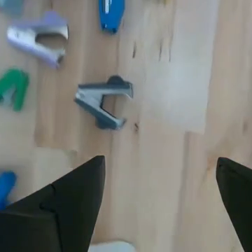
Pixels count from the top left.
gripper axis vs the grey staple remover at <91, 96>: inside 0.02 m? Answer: no
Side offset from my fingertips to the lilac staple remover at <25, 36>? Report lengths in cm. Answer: left by 11.7 cm
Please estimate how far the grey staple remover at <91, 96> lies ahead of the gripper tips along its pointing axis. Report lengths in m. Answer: 0.115 m
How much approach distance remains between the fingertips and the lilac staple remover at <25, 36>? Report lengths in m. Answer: 0.127 m
